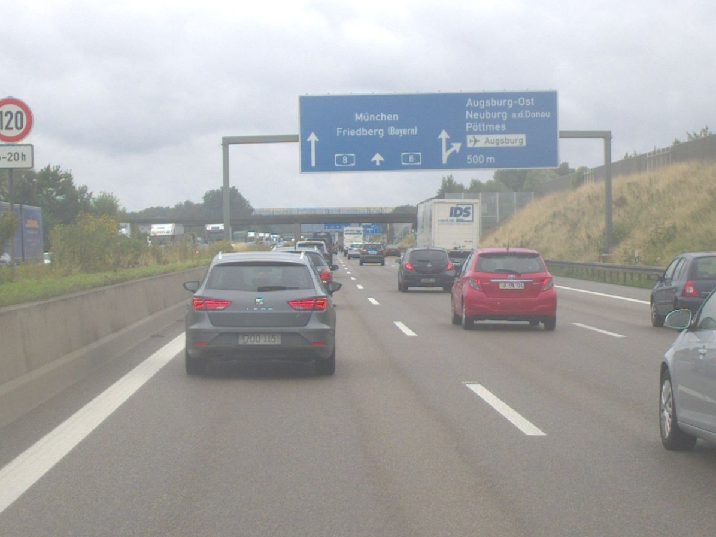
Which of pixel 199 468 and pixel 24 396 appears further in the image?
pixel 24 396

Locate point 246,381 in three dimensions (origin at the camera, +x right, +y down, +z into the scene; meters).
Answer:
(-1.22, 1.23, 22.40)

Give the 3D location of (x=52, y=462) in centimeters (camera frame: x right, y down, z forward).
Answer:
(-211, 133, 1413)

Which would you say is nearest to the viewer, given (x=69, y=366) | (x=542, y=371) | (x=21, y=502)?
(x=21, y=502)

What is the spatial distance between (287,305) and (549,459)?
24.1ft

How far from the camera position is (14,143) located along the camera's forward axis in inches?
1319

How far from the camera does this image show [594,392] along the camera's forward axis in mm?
21348

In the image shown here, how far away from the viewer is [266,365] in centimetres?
2154

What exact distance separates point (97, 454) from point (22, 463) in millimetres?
780

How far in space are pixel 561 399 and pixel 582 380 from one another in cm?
304

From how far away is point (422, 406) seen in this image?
19058mm

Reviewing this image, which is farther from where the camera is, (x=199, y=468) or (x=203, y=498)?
(x=199, y=468)

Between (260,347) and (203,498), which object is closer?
(203,498)

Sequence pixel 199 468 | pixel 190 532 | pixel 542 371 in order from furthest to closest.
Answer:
pixel 542 371 → pixel 199 468 → pixel 190 532

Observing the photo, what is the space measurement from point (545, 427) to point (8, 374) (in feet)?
14.6

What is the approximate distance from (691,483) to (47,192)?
2170 cm

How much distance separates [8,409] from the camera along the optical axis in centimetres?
1598

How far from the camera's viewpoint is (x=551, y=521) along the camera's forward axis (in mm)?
11439

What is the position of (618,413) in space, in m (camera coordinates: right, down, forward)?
(2.34, 1.30, 18.50)

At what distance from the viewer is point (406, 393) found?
2088cm

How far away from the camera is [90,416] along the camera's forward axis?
17755mm

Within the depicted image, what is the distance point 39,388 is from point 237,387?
408 cm

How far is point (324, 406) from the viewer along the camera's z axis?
18.9 meters
